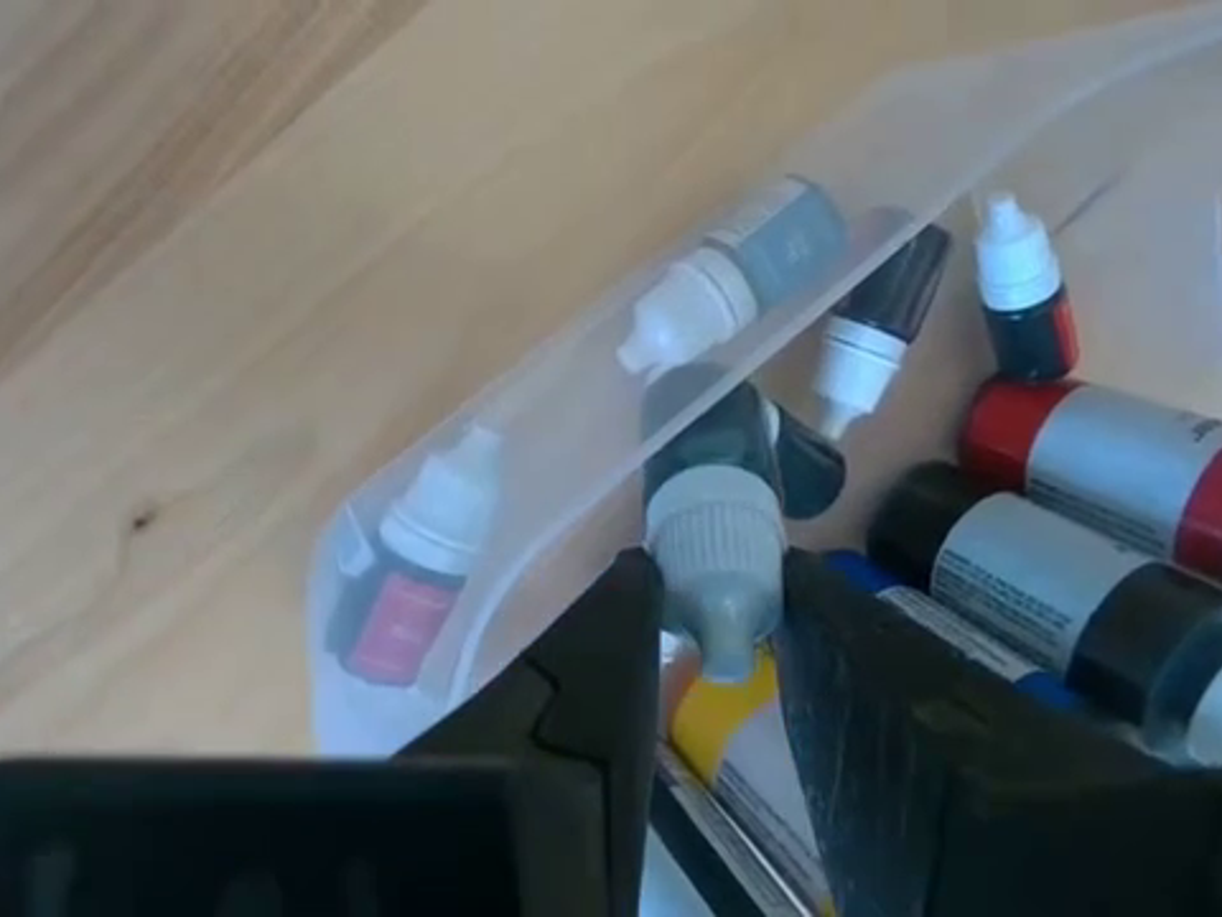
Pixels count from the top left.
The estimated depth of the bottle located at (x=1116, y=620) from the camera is 160 mm.
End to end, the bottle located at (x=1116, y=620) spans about 77 mm.
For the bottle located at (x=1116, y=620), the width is 30 mm.
